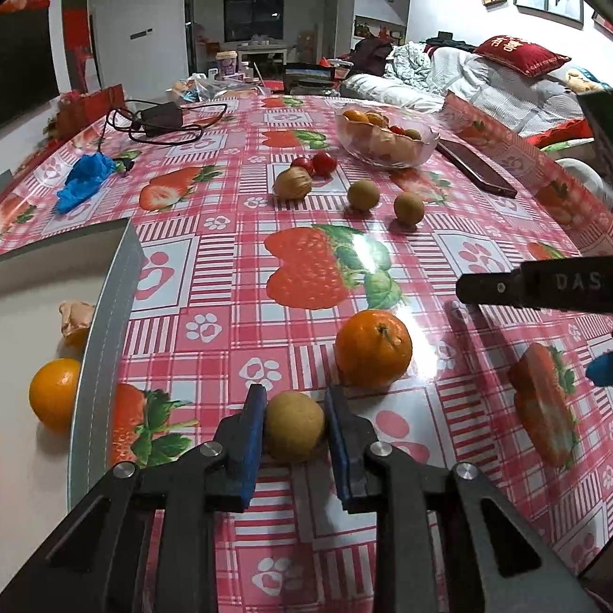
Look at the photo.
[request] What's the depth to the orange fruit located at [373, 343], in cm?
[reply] 11.2 centimetres, roughly.
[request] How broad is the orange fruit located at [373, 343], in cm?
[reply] I'd estimate 3.4 centimetres.
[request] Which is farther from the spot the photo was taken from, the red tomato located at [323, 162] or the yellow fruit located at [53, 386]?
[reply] Looks like the red tomato.
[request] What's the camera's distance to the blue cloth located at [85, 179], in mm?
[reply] Close to 249 millimetres.
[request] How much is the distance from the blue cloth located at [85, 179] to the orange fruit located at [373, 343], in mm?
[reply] I get 360 millimetres.
